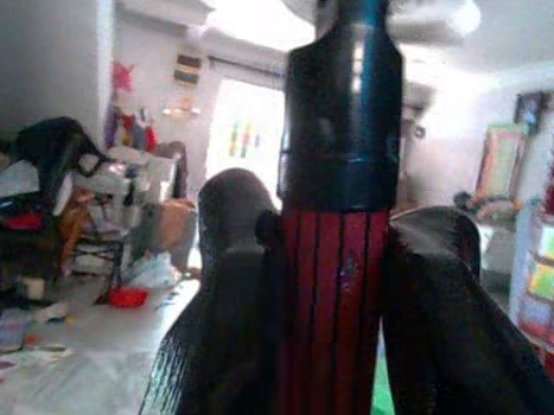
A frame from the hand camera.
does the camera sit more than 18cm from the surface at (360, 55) no
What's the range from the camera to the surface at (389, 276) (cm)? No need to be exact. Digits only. 9
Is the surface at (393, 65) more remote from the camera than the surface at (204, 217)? no
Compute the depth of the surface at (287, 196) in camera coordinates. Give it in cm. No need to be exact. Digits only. 9
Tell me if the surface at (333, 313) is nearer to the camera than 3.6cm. no
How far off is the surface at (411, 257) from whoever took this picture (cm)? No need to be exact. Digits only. 8
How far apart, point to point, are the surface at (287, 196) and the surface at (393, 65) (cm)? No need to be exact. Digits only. 3
